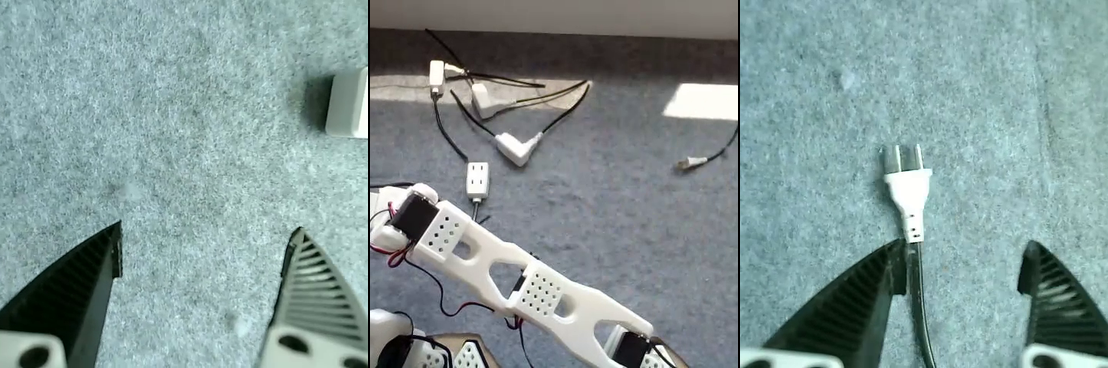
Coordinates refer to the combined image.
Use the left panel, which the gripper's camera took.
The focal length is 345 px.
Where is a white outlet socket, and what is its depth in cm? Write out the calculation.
Pixel: (359, 104)
Opposite edges: (356, 69), (356, 137)
Apparent size = 137 - 69 = 68 px
Physical size ≈ 2.9 cm
Depth = focal length × physical size / apparent size = 345 × 2.9 / 68 = 14.7 cm
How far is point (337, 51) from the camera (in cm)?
15.9
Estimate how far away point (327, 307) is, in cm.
8.5
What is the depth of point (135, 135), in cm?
15.9
